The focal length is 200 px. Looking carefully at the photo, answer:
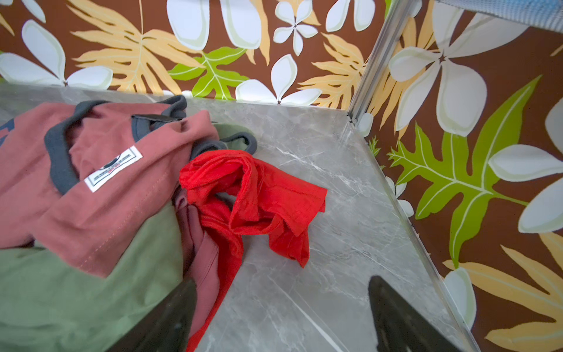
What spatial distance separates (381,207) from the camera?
34.8 centimetres

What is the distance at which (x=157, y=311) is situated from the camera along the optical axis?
71mm

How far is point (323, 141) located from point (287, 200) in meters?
0.220

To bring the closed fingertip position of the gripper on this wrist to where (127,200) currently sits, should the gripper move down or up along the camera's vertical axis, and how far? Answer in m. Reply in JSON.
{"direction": "up", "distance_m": 0.032}

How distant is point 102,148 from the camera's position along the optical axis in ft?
0.549

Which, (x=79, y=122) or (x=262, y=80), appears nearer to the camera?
(x=79, y=122)

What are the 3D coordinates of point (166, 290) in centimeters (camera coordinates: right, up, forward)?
(-9.9, -9.3, 17.0)

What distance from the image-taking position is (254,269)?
0.254 m

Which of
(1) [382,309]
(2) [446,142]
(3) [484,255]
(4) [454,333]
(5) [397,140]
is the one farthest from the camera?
(5) [397,140]

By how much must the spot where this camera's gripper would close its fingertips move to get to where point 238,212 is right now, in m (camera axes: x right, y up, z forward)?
(-0.043, 0.015, 0.109)

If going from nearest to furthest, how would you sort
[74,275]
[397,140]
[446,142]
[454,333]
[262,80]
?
[74,275] → [454,333] → [446,142] → [397,140] → [262,80]

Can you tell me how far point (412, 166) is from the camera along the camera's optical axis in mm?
396

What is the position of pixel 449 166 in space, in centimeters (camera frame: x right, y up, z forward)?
(27.2, 1.4, 31.8)

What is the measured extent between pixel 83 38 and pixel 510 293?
0.811 m

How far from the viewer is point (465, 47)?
0.297 meters

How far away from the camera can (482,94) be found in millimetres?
273

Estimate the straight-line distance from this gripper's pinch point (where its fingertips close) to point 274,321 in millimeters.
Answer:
165

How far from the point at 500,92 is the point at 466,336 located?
31.8 centimetres

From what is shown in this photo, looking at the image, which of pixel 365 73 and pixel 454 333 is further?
pixel 365 73

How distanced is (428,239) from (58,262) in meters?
0.481

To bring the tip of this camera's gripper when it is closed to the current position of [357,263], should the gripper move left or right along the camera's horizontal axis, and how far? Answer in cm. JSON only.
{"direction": "right", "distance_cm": 10.8}

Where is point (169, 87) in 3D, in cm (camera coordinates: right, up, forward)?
(-27.7, 20.4, 48.9)

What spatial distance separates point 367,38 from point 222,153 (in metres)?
0.459

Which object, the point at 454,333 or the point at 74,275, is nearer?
the point at 74,275

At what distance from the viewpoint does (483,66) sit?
274 millimetres

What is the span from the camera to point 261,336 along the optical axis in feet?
0.697

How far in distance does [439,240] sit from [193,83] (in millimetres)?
600
